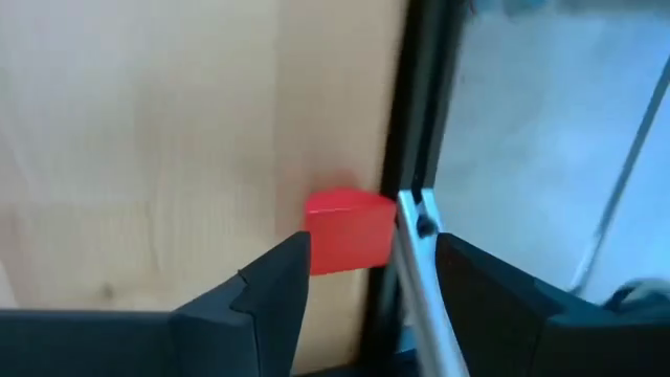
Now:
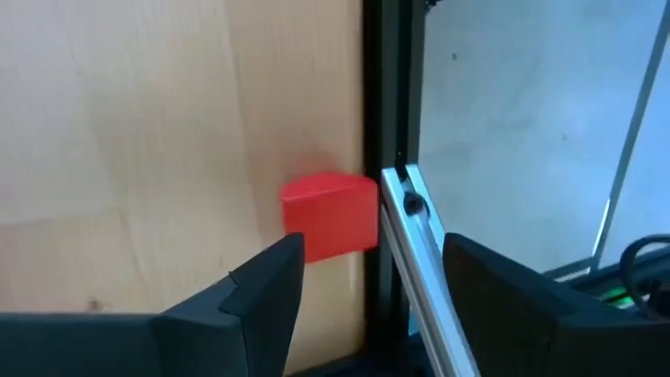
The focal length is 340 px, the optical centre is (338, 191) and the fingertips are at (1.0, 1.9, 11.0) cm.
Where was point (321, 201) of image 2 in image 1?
[340, 216]
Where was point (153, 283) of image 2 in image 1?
[168, 278]
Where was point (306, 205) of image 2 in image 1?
[325, 219]
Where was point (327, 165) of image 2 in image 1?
[348, 183]
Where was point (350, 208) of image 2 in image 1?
[365, 226]
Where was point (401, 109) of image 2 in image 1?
[424, 135]
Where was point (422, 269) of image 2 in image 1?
[425, 286]
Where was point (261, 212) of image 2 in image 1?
[279, 221]
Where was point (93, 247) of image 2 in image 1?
[116, 237]
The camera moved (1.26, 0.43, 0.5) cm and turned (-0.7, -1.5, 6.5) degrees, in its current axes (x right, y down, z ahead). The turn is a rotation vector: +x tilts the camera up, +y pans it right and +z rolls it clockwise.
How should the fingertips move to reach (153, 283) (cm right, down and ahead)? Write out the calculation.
Same point in image 1: (168, 278)
Lens distortion: small
With the camera's turn undone = (168, 278) rotated by (0.7, 1.5, -6.5) degrees = (190, 290)
Parallax in x = 190 − 153 = 37 px
Pixels from centre = 190 − 338 = -148 px
Depth = (focal length × move right − pixels from centre × move ahead) ÷ parallax = (340 × 1.26 − (-148) × 0.5) ÷ 37 = (428.4 − (-74)) ÷ 37 = 502.4 ÷ 37 = 13.6 cm
Right of the camera = (x − centre x) × depth ÷ focal length = (153 − 338) × 13.6 ÷ 340 = -7.4 cm
Down from the camera = (y − centre y) × depth ÷ focal length = (283 − 191) × 13.6 ÷ 340 = 3.7 cm
Offset = (right, down, depth) − fingertips = (-7.4, 3.7, 13.6) − (1.0, 1.9, 11.0) = (-8.4, 1.8, 2.6) cm
Between the fingers? no
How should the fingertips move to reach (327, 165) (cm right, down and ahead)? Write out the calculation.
Same point in image 1: (348, 183)
Lens distortion: small
With the camera's turn undone = (348, 183) rotated by (0.7, 1.5, -6.5) degrees = (356, 177)
Parallax in x = 356 − 327 = 29 px
Pixels from centre = 356 − 338 = 18 px
Depth = (focal length × move right − pixels from centre × move ahead) ÷ parallax = (340 × 1.26 − 18 × 0.5) ÷ 29 = (428.4 − 9) ÷ 29 = 419.4 ÷ 29 = 14.5 cm
Right of the camera = (x − centre x) × depth ÷ focal length = (327 − 338) × 14.5 ÷ 340 = -0.5 cm
Down from the camera = (y − centre y) × depth ÷ focal length = (165 − 191) × 14.5 ÷ 340 = -1.1 cm
Offset = (right, down, depth) − fingertips = (-0.5, -1.1, 14.5) − (1.0, 1.9, 11.0) = (-1.5, -3.0, 3.5) cm
Between the fingers? no
